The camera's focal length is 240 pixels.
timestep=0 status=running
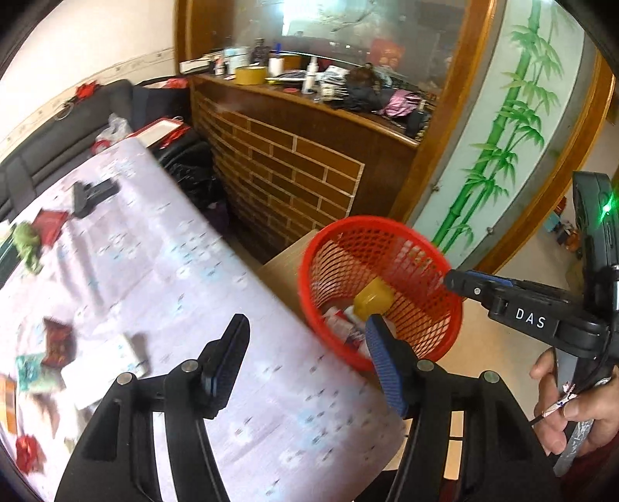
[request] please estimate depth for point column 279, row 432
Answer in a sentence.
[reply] The distance between the lens and point column 279, row 432 is 7.1 in.
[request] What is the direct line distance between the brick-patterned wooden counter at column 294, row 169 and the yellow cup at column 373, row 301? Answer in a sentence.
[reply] The brick-patterned wooden counter at column 294, row 169 and the yellow cup at column 373, row 301 sit about 19.0 in from each other.
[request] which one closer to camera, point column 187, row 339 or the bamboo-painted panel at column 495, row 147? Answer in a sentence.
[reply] Comparing how far point column 187, row 339 and the bamboo-painted panel at column 495, row 147 are from the camera, the nearer is point column 187, row 339.
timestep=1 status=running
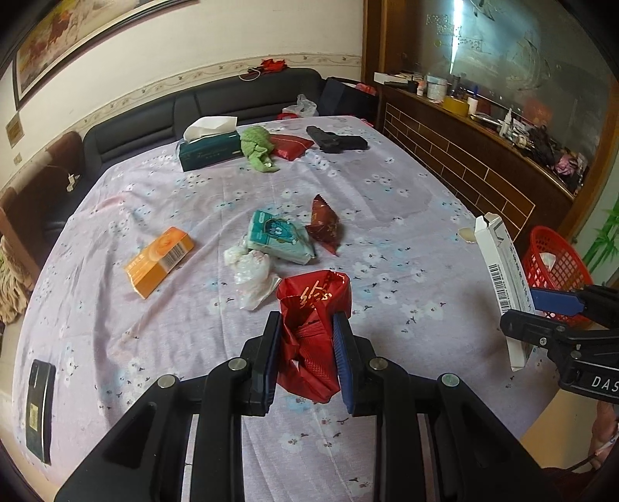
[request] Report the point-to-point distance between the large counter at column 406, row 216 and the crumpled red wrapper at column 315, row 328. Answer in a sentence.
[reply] The real-world distance between the large counter at column 406, row 216 and the crumpled red wrapper at column 315, row 328 is approximately 11.7 in.
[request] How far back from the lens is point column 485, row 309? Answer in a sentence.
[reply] Measured from the camera, point column 485, row 309 is 9.1 in away.
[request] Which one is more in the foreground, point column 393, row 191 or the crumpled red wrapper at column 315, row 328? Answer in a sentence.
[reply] Of point column 393, row 191 and the crumpled red wrapper at column 315, row 328, the camera is closer to the crumpled red wrapper at column 315, row 328.
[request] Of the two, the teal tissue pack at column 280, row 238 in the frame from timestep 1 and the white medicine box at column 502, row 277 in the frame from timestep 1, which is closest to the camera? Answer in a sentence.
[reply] Of the white medicine box at column 502, row 277 in the frame from timestep 1 and the teal tissue pack at column 280, row 238 in the frame from timestep 1, the one nearer the lens is the white medicine box.
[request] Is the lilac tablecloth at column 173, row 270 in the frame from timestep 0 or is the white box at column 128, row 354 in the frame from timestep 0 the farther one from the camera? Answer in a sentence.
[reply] Of the lilac tablecloth at column 173, row 270 in the frame from timestep 0 and the white box at column 128, row 354 in the frame from timestep 0, the camera is farther from the lilac tablecloth.
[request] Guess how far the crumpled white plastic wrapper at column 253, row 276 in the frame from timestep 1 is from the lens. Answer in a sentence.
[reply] From where the picture was taken, the crumpled white plastic wrapper at column 253, row 276 in the frame from timestep 1 is about 9.1 in away.
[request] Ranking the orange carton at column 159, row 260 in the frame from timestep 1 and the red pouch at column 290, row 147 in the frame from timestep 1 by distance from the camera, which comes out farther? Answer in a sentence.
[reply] Depth comparison of the orange carton at column 159, row 260 in the frame from timestep 1 and the red pouch at column 290, row 147 in the frame from timestep 1: the farther is the red pouch.
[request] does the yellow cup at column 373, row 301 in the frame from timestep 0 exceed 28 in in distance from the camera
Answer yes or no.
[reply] No
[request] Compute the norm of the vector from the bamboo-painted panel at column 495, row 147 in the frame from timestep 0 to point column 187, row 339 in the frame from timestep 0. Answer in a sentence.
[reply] Measured point to point, the bamboo-painted panel at column 495, row 147 in the frame from timestep 0 and point column 187, row 339 in the frame from timestep 0 are 26.6 in apart.
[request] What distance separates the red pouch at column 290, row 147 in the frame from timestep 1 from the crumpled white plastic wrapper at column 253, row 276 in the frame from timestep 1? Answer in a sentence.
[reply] The actual distance between the red pouch at column 290, row 147 in the frame from timestep 1 and the crumpled white plastic wrapper at column 253, row 276 in the frame from timestep 1 is close to 14.2 in.
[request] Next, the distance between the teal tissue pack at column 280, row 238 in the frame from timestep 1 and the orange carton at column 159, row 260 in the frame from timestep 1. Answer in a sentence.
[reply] The actual distance between the teal tissue pack at column 280, row 238 in the frame from timestep 1 and the orange carton at column 159, row 260 in the frame from timestep 1 is close to 6.3 in.
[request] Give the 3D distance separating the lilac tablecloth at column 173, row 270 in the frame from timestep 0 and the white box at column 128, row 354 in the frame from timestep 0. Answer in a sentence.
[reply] The real-world distance between the lilac tablecloth at column 173, row 270 in the frame from timestep 0 and the white box at column 128, row 354 in the frame from timestep 0 is approximately 5.0 in.
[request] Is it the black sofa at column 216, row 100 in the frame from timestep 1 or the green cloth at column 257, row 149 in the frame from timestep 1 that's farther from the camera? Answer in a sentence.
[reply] Of the black sofa at column 216, row 100 in the frame from timestep 1 and the green cloth at column 257, row 149 in the frame from timestep 1, the one with the larger depth is the black sofa.
